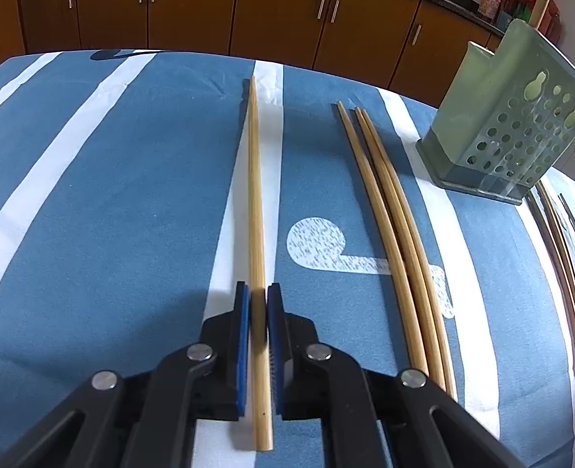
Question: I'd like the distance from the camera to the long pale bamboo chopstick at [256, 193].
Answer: 165 millimeters.

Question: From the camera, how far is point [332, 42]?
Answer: 1110 millimeters.

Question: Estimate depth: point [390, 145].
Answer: 231 millimeters.

